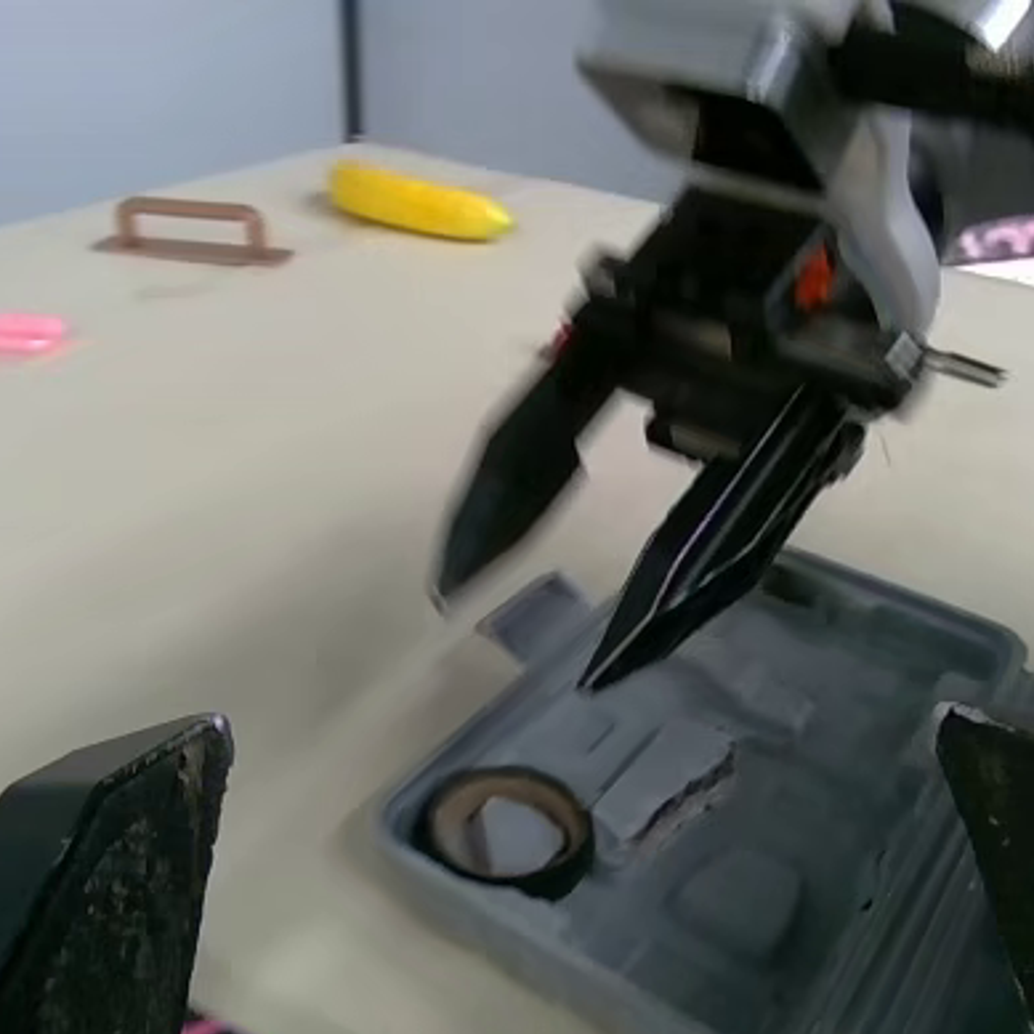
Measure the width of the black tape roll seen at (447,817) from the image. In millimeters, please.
Around 44mm across.
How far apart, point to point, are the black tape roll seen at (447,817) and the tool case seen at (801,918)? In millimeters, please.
Roughly 90mm.
